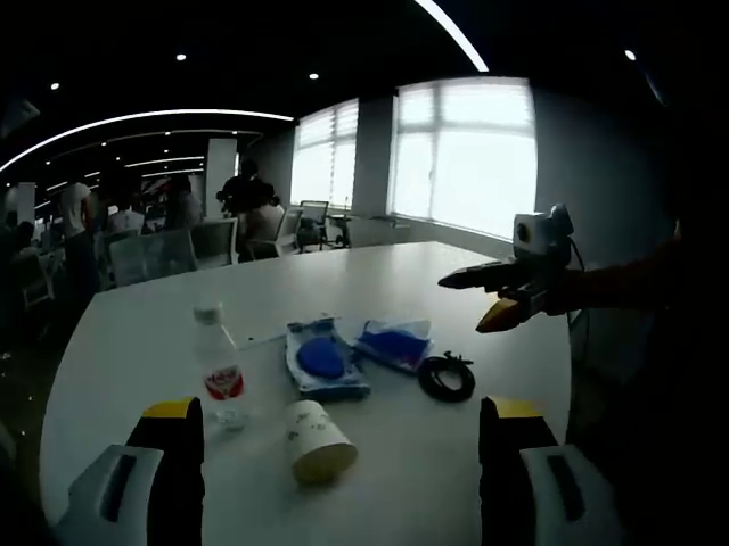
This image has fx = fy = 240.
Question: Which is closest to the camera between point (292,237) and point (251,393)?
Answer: point (251,393)

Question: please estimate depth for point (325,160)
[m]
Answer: 3.35

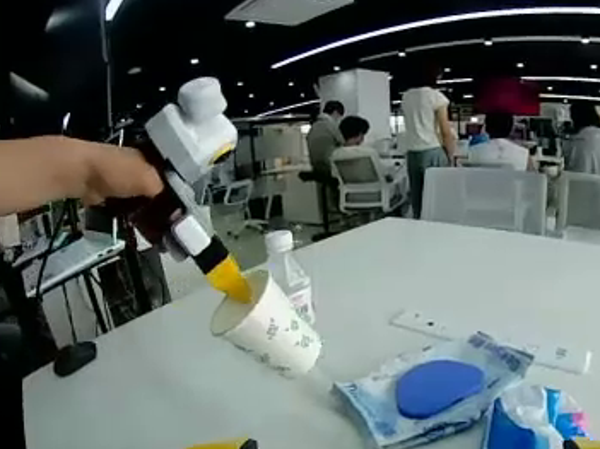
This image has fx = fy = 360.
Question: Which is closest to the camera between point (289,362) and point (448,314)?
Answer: point (289,362)

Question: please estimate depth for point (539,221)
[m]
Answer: 1.02

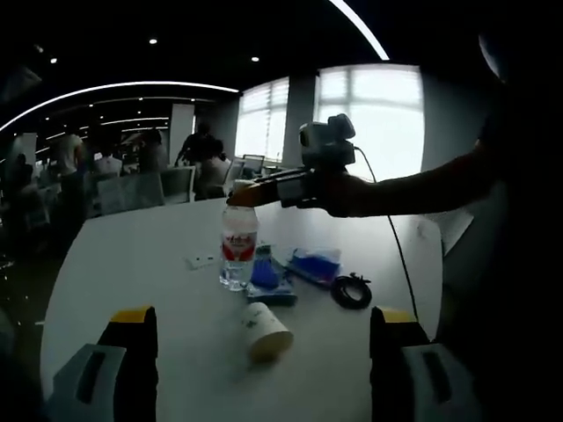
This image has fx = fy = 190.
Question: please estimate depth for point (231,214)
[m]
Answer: 0.25

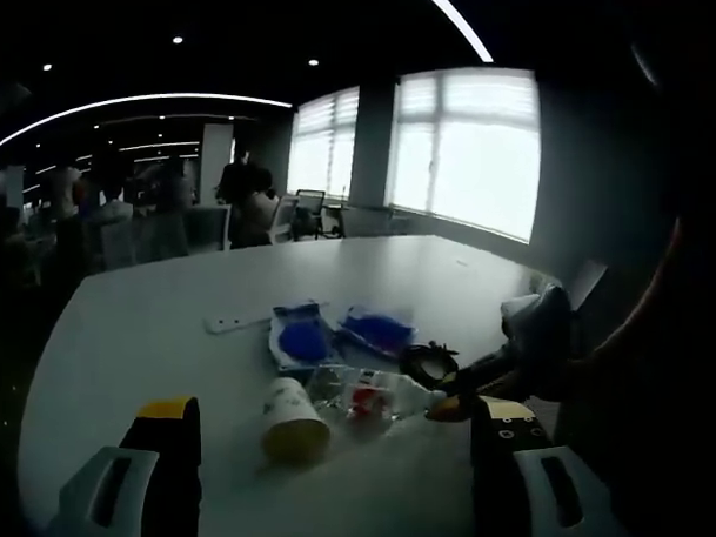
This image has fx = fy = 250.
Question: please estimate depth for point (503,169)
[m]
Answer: 1.78

